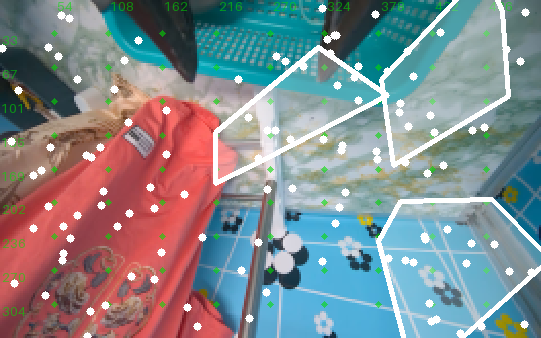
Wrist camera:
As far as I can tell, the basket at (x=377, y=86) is 21.1 centimeters from the camera.
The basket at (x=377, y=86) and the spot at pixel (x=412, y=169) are 24.6 centimeters apart.
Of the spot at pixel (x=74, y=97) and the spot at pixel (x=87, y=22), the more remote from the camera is the spot at pixel (x=74, y=97).
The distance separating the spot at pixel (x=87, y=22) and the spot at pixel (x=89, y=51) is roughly 5.1 centimeters.
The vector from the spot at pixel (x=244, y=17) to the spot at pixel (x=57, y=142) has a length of 35.1 centimeters.
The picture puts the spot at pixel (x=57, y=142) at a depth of 30.9 centimeters.
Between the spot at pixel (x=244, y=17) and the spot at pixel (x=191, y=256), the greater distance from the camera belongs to the spot at pixel (x=191, y=256).
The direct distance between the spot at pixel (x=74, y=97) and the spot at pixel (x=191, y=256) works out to 38.6 centimeters.
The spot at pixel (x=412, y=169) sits 37.2 centimeters from the camera.
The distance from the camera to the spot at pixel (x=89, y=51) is 35.7 centimeters.
